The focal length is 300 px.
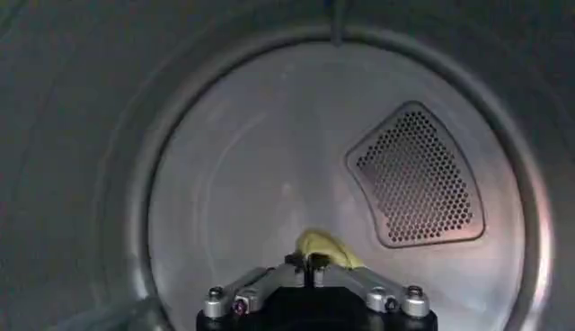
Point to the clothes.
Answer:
[326, 248]

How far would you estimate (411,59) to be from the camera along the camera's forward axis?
1.575ft

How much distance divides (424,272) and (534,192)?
7.68 inches

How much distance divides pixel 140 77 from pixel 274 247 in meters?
0.347

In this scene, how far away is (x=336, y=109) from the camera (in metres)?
0.517

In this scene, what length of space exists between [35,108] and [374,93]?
1.548ft

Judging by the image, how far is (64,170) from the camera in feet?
1.279

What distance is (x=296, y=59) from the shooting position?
1.688 ft

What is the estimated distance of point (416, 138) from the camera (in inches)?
19.18

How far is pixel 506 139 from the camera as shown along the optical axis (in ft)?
1.455

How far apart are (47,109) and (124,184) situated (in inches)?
6.31

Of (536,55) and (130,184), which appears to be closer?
(536,55)

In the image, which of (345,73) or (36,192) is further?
(345,73)

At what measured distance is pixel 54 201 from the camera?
380 millimetres

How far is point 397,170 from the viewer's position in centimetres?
49.2

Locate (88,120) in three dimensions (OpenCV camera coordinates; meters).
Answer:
(-0.275, -0.067, 0.406)

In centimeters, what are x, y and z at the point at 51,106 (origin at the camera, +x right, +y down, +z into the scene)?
(-28.7, -7.6, 35.7)
